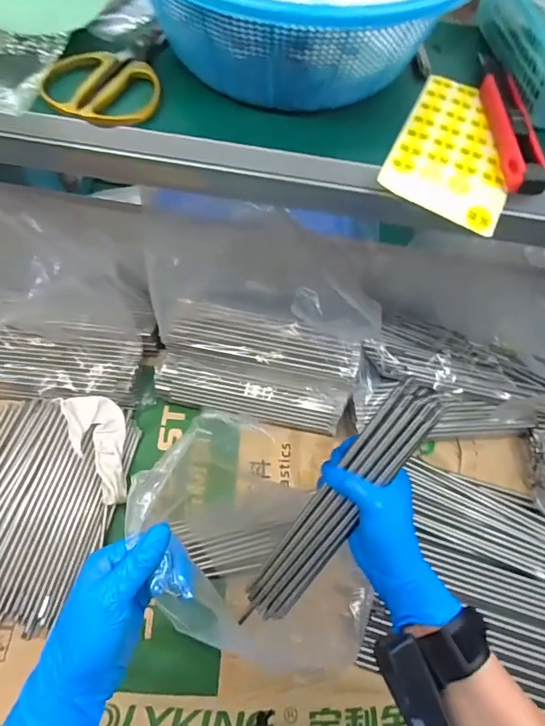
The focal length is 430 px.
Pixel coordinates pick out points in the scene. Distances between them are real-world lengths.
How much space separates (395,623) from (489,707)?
80 mm

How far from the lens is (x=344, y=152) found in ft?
1.191

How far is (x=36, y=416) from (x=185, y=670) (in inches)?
16.07

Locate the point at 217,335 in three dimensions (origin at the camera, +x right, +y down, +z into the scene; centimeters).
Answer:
(-8.1, -4.1, 63.4)

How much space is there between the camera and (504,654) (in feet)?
1.821

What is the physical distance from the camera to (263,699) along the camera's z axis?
0.527 metres

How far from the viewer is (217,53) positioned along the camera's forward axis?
30.9 cm

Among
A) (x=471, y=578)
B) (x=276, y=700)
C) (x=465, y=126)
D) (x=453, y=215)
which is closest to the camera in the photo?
(x=453, y=215)

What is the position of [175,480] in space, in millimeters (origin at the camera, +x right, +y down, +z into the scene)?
(-144, 174, 640)

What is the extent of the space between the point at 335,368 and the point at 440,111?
0.342m

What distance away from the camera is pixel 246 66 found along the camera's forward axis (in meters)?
0.316

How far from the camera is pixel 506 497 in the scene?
24.46 inches

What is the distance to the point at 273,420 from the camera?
0.672 metres

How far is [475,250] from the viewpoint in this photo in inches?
21.23

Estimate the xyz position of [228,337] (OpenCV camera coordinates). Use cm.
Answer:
(-6.4, -3.7, 63.3)

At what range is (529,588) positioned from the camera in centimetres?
56.5

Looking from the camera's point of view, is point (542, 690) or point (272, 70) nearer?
point (272, 70)

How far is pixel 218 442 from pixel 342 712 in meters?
0.367

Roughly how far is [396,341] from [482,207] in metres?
0.347

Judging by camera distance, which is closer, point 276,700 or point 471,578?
point 276,700

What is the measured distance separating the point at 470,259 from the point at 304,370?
0.856ft

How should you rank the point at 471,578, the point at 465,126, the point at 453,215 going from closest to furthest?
the point at 453,215 → the point at 465,126 → the point at 471,578

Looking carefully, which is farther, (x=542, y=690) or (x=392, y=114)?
(x=542, y=690)
